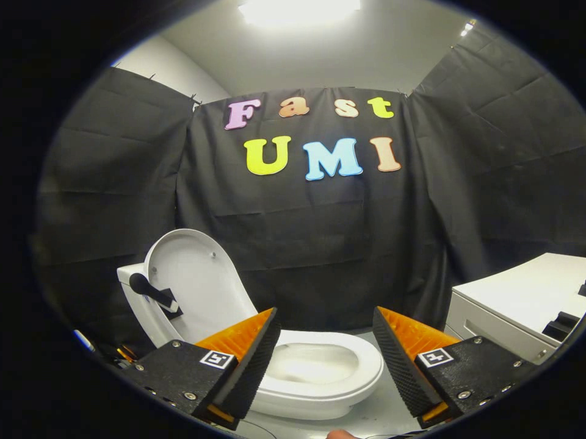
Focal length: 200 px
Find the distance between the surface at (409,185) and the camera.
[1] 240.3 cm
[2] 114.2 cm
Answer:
2
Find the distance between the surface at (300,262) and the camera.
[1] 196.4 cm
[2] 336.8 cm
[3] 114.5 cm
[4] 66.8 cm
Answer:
3
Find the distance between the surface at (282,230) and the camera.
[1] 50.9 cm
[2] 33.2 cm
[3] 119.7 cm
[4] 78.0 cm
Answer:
3
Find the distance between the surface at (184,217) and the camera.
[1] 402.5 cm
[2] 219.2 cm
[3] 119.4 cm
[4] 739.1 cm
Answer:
3
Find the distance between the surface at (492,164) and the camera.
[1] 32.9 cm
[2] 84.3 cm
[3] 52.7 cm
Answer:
3
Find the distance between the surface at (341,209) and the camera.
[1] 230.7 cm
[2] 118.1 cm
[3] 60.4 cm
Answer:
2
